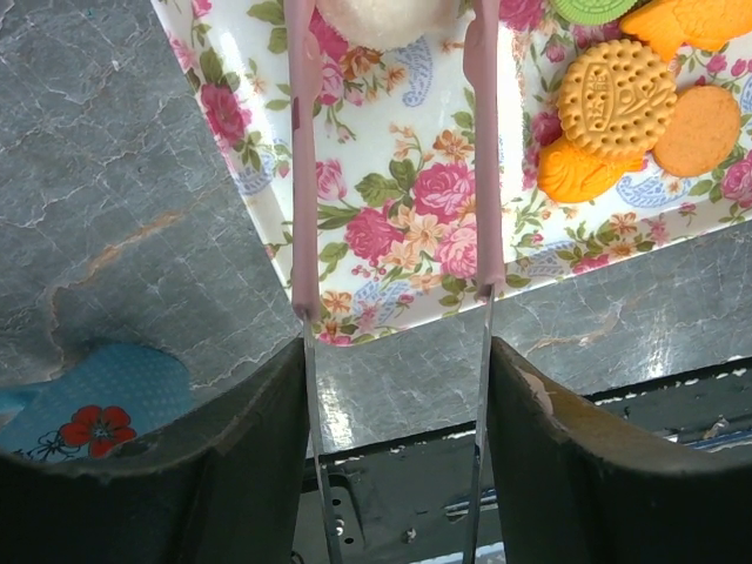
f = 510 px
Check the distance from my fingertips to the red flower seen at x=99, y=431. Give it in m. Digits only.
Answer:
0.124
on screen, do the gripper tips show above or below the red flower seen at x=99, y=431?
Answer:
above
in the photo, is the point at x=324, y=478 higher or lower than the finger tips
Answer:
lower
